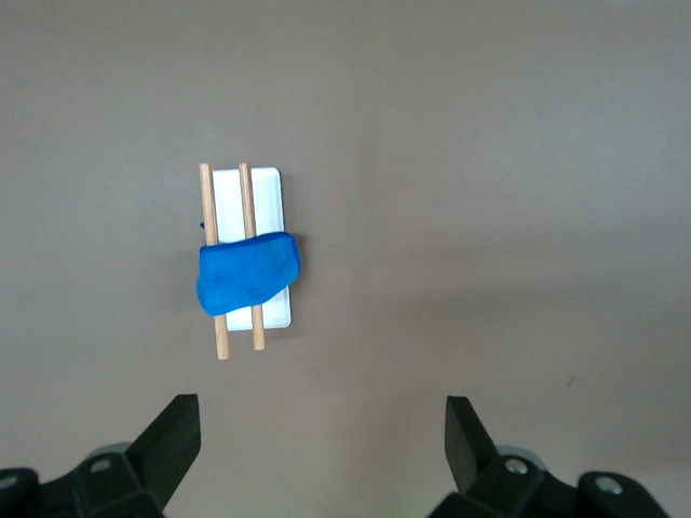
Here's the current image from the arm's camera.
### depth from camera for the surface at (38,491)
about 0.106 m

### How far away from the viewer does the surface at (420,46) sit?
about 0.606 m

### Compared with the surface at (425,272), is the surface at (219,353) closer to the camera? Yes or no?
yes

### How far is the surface at (106,26) from me, looking through this camera?
about 0.588 m

